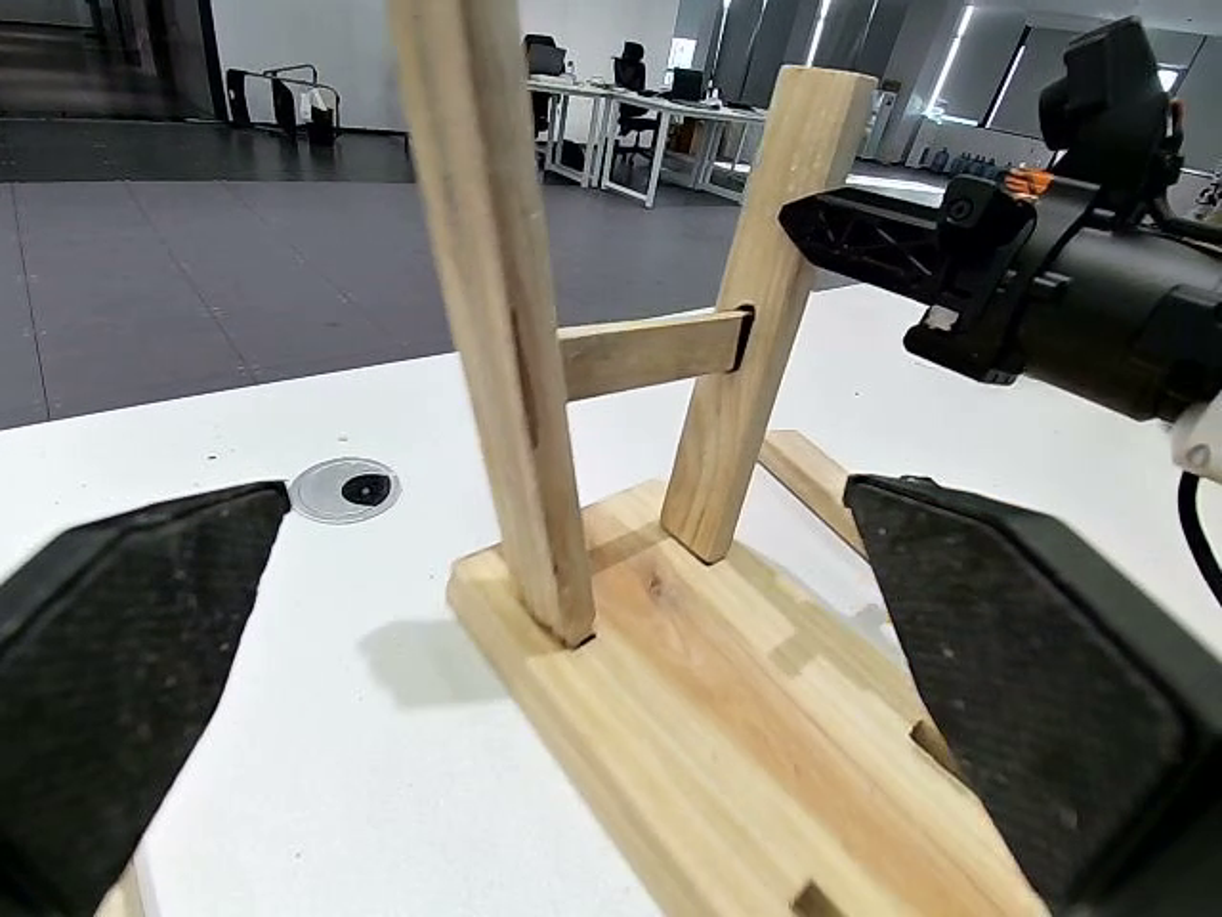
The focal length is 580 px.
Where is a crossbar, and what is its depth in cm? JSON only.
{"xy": [650, 352], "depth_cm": 22.6}
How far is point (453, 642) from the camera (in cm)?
25.7
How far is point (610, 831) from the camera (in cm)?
20.3
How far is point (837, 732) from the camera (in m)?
0.234
